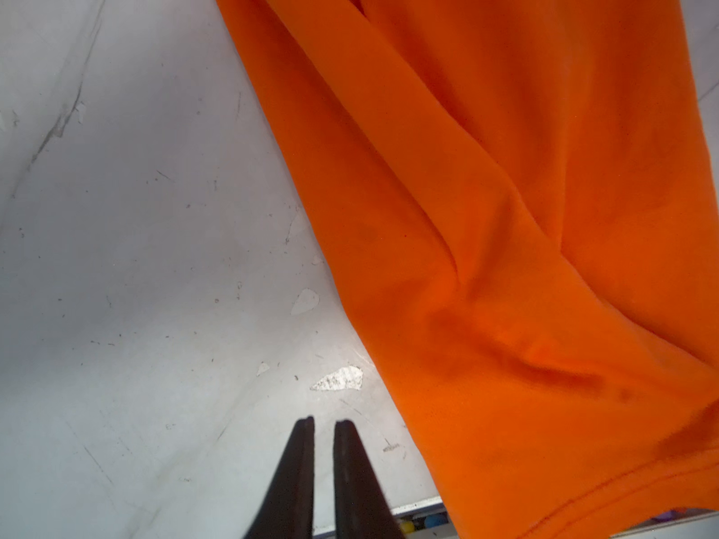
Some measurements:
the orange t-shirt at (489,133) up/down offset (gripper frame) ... Up: 8 cm.
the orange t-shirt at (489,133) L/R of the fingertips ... Right.
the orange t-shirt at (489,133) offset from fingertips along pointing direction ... 7 cm.
